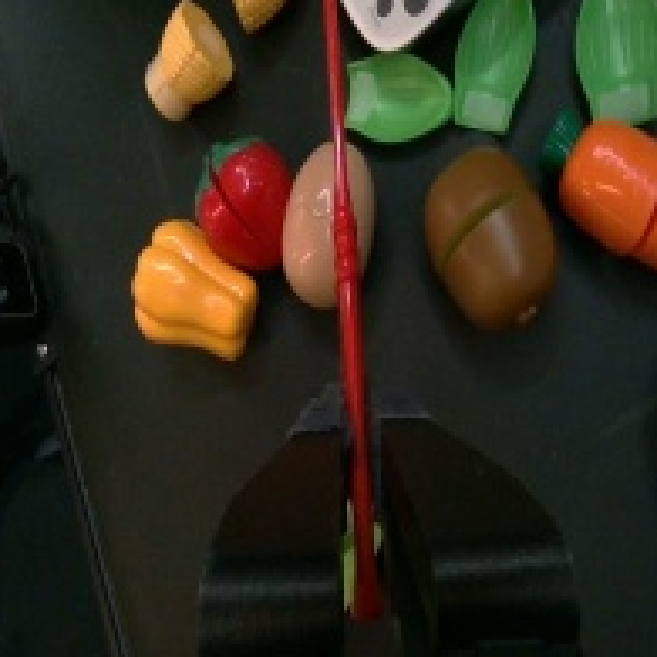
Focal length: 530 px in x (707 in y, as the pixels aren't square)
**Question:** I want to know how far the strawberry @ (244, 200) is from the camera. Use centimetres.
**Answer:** 24.9 centimetres

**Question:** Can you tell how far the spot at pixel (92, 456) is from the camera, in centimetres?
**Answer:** 32.1 centimetres

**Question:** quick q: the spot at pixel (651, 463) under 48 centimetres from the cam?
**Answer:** Yes

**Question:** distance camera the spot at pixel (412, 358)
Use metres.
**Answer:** 0.255 metres

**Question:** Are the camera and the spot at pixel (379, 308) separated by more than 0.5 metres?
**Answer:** No

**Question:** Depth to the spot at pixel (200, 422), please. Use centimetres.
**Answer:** 29.6 centimetres

